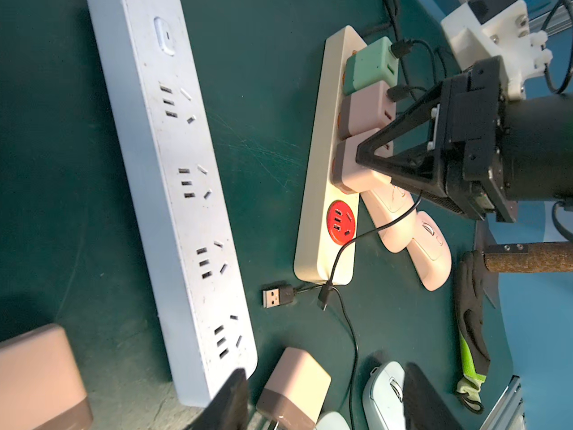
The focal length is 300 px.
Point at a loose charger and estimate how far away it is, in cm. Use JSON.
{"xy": [296, 387], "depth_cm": 20.6}
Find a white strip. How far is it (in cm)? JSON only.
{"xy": [163, 168], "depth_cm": 15.2}
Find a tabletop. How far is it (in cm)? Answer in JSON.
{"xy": [42, 257], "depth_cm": 14.2}
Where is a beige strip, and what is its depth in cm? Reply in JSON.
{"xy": [309, 251], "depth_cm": 24.5}
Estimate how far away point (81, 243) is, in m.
0.15
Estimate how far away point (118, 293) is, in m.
0.16
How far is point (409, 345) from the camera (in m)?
0.36
